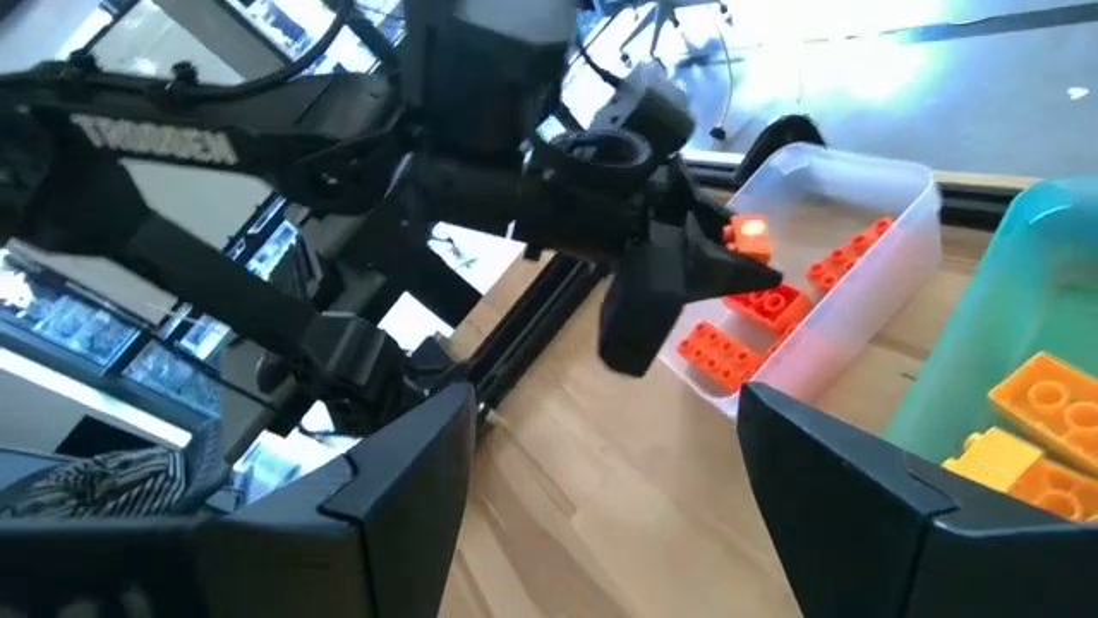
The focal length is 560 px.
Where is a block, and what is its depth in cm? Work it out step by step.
Location: (711, 349)
Endpoints: (705, 373), (732, 337)
Span in pixels = sqrt((732 - 705)^2 + (373 - 337)^2) = 45 px
True span ≈ 3.2 cm
Depth = focal length * true span / span in pixels = 560 * 3.2 / 45 = 39.8 cm
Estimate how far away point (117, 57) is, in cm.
240.8
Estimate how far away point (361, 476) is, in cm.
6.8
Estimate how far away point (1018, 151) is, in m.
1.349
